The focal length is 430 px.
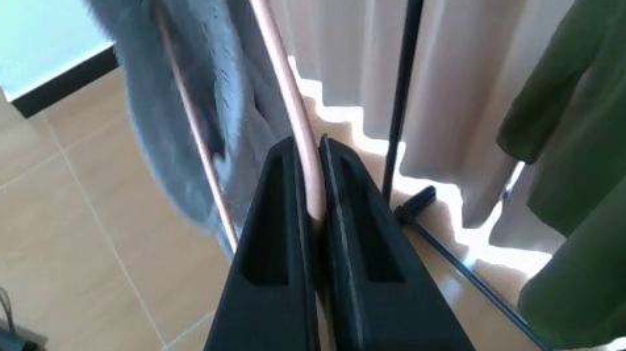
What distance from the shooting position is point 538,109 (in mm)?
633

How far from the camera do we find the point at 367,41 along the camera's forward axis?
0.896 metres

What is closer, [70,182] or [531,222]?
[531,222]

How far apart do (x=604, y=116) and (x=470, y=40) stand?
12.72 inches

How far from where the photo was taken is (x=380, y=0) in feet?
2.598

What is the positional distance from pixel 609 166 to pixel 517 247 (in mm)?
559

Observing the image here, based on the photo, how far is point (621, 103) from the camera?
43.6cm

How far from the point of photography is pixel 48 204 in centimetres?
127.3

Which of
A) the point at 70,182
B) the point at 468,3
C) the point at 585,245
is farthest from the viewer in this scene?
the point at 70,182

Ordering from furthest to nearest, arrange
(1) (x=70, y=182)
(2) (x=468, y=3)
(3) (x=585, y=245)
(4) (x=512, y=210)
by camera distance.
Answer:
(1) (x=70, y=182), (4) (x=512, y=210), (2) (x=468, y=3), (3) (x=585, y=245)

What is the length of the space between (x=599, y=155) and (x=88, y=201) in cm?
128.3

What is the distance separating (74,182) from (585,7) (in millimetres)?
1375

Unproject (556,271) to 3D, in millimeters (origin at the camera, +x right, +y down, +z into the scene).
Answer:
(285, 113, 519)

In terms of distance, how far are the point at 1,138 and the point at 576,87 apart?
1728mm

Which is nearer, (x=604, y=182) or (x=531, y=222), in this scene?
(x=604, y=182)

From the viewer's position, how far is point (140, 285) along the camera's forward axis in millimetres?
1100

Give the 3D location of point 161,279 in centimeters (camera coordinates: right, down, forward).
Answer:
(-40.9, 27.9, 110.3)

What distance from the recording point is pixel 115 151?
1.360 metres

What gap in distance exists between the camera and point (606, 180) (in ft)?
1.650

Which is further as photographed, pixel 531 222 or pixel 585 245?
pixel 531 222

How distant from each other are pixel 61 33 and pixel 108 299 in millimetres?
1012

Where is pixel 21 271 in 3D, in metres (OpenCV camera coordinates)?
(-0.852, 0.282, 1.158)

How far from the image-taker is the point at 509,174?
0.880 metres
